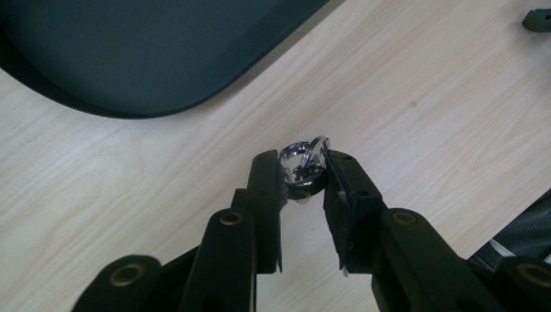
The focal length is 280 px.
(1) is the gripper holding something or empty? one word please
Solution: holding
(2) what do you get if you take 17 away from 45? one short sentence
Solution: 45 minus 17 is 28.
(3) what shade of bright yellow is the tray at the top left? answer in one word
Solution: dark
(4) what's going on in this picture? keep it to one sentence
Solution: a black two-fingered gripper is pinching a small shiny metal object above a light wood-grain surface, with a dark tray nearby.
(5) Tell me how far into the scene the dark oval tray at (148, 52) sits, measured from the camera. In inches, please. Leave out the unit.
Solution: 6.7
